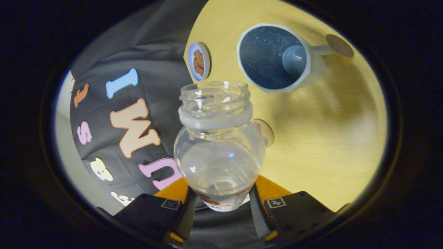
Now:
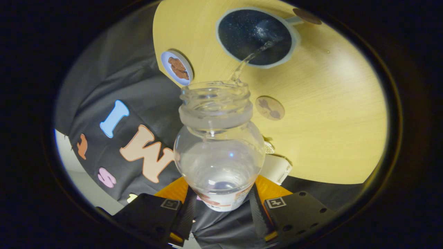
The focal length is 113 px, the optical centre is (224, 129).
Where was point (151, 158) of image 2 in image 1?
[134, 133]
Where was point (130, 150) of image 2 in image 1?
[120, 117]
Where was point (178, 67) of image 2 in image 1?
[199, 62]
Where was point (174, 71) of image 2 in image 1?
[194, 63]
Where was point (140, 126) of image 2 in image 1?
[140, 99]
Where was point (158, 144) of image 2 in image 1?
[148, 122]
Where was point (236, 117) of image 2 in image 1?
moved
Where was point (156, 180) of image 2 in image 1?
[128, 155]
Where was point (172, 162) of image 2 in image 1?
[152, 145]
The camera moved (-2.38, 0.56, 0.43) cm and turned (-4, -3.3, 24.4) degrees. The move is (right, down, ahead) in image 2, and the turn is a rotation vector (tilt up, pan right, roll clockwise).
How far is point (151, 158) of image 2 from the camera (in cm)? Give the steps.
Match in image 1: (134, 133)
Lens distortion: too large to triangulate
Depth ≈ 59.9 cm
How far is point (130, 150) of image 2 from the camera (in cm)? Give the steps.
Match in image 1: (120, 117)
Lens distortion: too large to triangulate
Depth ≈ 54.8 cm
